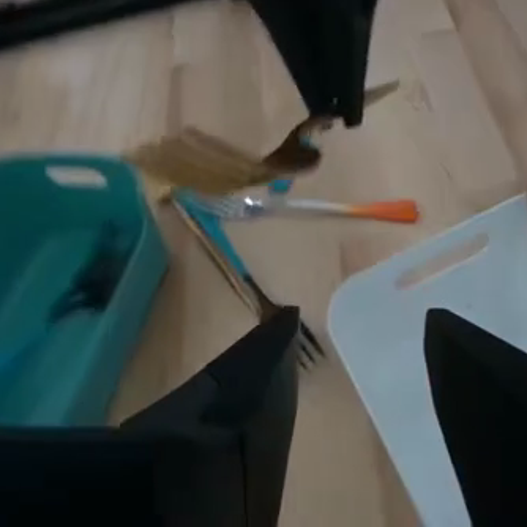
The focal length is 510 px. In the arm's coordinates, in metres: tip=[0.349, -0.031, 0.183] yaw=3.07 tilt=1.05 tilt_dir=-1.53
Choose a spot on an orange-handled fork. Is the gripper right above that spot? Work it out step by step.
Orange-handled fork: pixel (325, 207)
Where the gripper would land: (419, 522)
Error right in the picture ≈ -0.044 m
Error up in the picture ≈ 0.206 m
Picture right, in the arm's axes = (cos(yaw), sin(yaw)) = (cos(3.07), sin(3.07)) = (-0.997, 0.072)
Picture up, in the arm's axes = (-sin(yaw), cos(yaw)) = (-0.072, -0.997)
Move = error right · picture right + error up · picture up = -0.044 · (-0.997, 0.072) + 0.206 · (-0.072, -0.997) = (0.029, -0.209) m
Goal = tip + move = (0.349, -0.031) + (0.029, -0.209) = (0.378, -0.240) m
Distance to move = √(0.029² + (-0.209)²) = 0.211 m
Lined up (within 0.02 m)? 0.211 ≥ 0.02, so no
